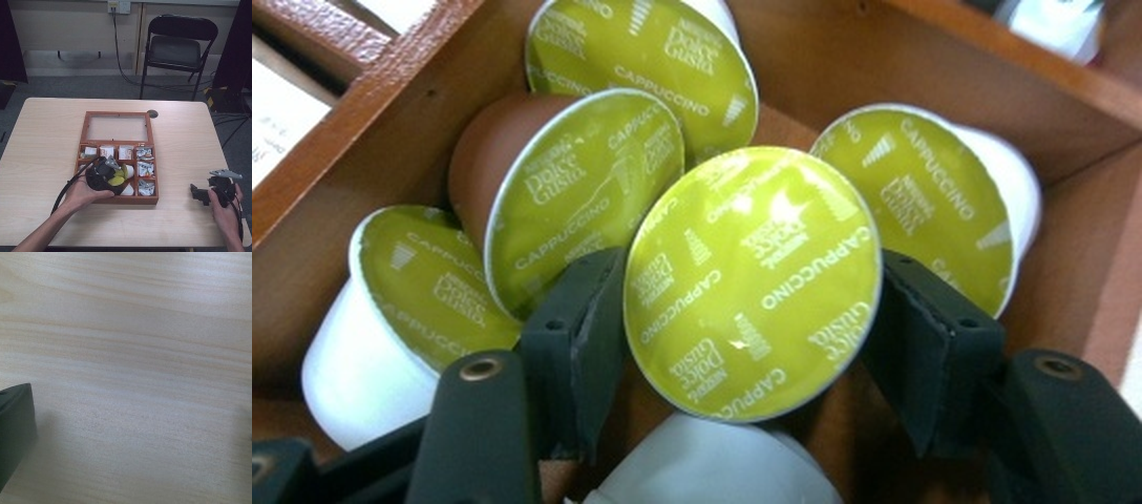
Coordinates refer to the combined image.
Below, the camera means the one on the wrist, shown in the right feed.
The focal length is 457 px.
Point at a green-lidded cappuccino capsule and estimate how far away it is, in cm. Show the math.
Location: (753, 283)
Opposite edges: (753, 148), (753, 421)
Apparent span = 421 - 148 = 273 px
Real span ≈ 4.5 cm
Depth = focal length × real span / apparent span = 457 × 4.5 / 273 = 7.5 cm
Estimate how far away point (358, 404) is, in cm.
7.0
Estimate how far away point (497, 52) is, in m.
0.091
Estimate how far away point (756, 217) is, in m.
0.074
